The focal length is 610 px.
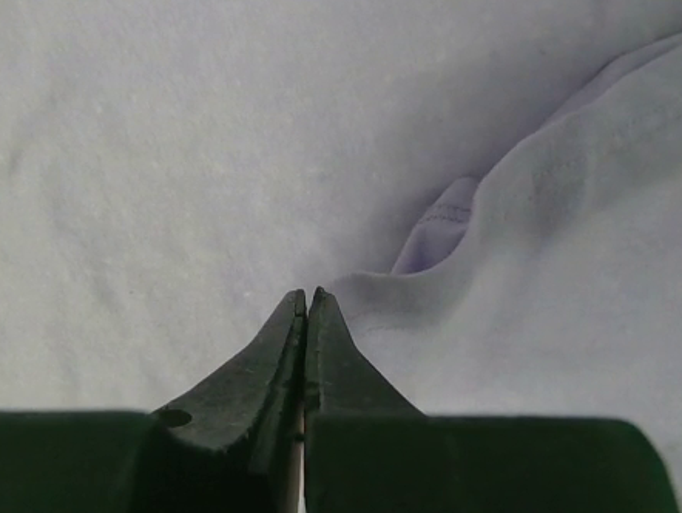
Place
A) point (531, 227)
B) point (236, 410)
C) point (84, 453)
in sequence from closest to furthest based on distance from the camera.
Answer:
point (84, 453), point (236, 410), point (531, 227)

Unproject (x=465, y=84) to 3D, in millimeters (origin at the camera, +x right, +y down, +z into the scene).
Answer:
(37, -52, 180)

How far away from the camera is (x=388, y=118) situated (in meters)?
0.185

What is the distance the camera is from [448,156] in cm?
18.9

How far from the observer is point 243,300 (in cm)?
20.9

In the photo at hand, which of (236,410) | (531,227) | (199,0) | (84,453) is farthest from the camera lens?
(531,227)

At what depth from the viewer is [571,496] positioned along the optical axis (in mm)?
31

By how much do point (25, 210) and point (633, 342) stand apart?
0.209m

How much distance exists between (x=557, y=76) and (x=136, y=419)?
0.574 feet

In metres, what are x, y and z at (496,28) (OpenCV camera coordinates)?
(0.045, -0.066, 0.174)

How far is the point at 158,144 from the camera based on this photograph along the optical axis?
18.9 centimetres

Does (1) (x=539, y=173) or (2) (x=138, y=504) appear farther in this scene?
(1) (x=539, y=173)

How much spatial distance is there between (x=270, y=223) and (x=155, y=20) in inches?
2.78

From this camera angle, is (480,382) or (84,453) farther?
(480,382)

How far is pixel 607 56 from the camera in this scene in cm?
17.7

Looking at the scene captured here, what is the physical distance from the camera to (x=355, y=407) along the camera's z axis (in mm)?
81

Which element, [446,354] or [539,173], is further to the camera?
[446,354]

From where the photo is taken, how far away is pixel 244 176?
192 mm

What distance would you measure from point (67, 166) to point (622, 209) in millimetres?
178

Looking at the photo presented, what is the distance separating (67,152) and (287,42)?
7.9 centimetres

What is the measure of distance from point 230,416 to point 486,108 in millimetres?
137

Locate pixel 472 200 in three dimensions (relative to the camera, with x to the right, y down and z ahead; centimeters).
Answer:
(4.1, -1.8, 18.9)

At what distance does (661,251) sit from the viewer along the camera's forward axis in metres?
0.196
